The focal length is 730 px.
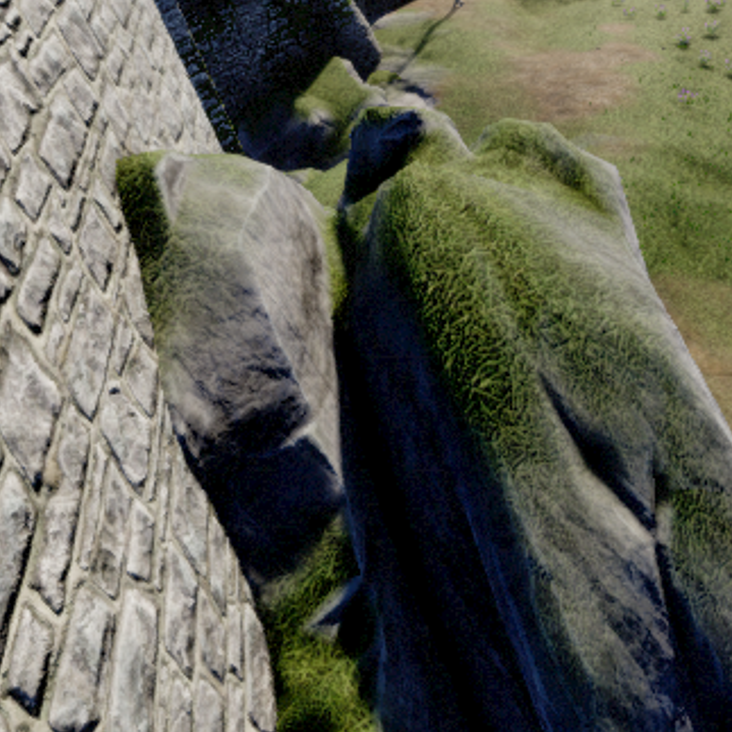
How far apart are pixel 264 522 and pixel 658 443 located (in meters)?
3.18

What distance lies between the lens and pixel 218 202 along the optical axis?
594 cm

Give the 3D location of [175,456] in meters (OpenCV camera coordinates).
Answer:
(-1.27, 0.57, 5.11)

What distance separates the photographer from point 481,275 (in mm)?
5797

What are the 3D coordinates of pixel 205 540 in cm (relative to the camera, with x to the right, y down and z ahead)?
(-107, 112, 521)

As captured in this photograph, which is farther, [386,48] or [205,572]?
[386,48]

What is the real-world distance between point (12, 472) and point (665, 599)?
4680 mm

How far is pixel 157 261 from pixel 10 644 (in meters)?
3.13

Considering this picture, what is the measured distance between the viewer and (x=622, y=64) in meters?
27.7

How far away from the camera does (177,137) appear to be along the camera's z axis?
26.1ft

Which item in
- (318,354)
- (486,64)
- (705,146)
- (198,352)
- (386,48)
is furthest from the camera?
(386,48)

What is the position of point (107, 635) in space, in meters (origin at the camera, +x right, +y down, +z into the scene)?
(-1.18, 1.19, 3.64)

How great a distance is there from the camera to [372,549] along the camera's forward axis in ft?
20.7

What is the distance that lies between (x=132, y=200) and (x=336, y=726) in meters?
4.02

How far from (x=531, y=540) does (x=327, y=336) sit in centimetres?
265

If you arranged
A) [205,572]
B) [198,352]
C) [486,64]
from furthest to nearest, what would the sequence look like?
1. [486,64]
2. [198,352]
3. [205,572]

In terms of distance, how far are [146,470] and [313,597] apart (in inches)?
78.1

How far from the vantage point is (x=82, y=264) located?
4.50 metres

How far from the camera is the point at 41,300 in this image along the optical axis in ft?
12.7

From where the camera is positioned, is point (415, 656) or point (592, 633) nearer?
point (592, 633)

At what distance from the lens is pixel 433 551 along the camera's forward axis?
6247mm

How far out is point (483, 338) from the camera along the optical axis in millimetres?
5550
